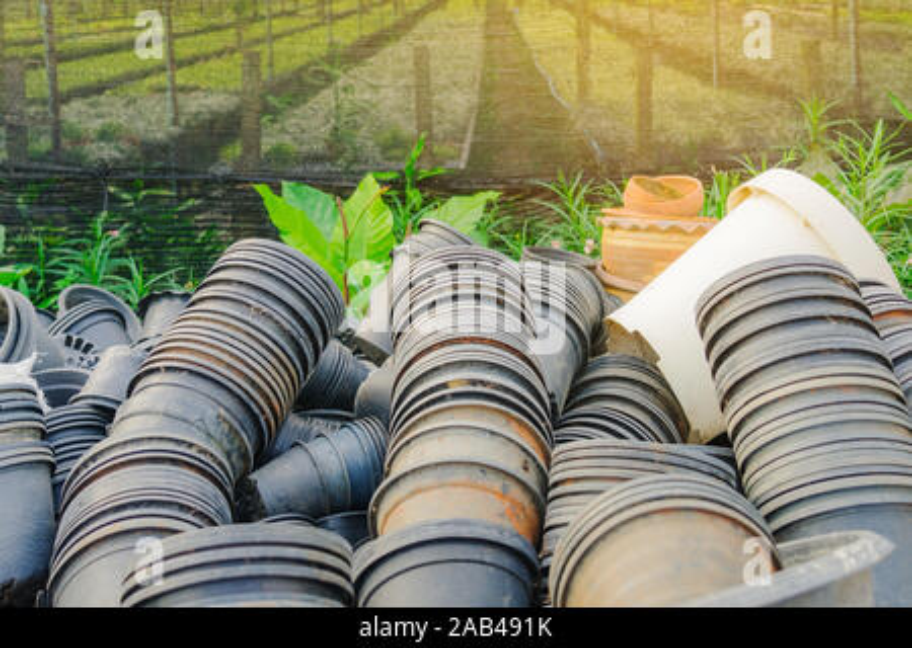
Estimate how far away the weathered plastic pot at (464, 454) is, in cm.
182.0
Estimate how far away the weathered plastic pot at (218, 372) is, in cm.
224.6
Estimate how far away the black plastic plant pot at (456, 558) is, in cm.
151.3
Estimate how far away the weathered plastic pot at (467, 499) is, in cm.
172.9
